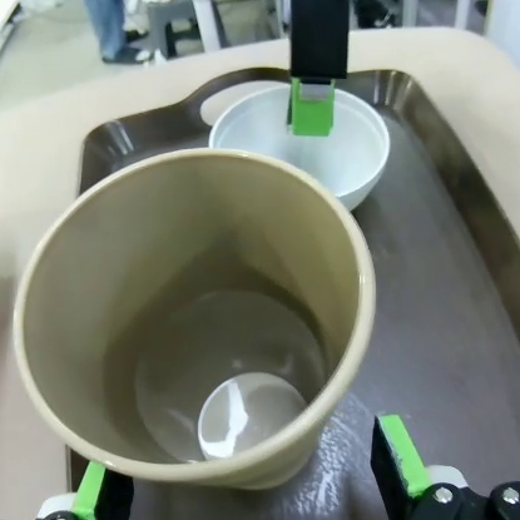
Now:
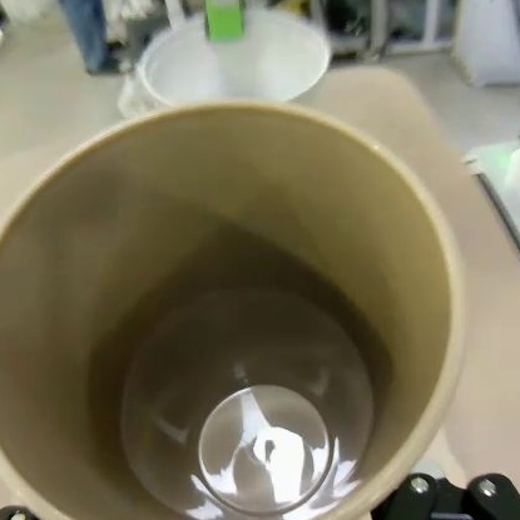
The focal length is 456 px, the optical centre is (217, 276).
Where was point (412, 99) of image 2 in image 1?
[506, 61]
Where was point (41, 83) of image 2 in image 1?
[55, 70]
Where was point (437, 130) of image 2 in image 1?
out of view
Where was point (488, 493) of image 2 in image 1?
on the gripper
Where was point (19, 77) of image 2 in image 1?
[32, 64]
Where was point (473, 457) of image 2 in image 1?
out of view
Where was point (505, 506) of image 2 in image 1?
on the gripper
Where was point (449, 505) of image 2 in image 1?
on the gripper
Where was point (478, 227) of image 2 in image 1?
out of view
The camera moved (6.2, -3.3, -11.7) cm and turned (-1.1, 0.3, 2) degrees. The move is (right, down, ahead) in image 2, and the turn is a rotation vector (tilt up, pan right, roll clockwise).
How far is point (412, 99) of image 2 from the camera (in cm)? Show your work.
In image 1: (506, 61)
Lens distortion: too large to triangulate
Estimated depth ~ 49.9 cm
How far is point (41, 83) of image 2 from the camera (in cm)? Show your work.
In image 1: (55, 70)
Lens distortion: too large to triangulate
Estimated depth ~ 220.9 cm
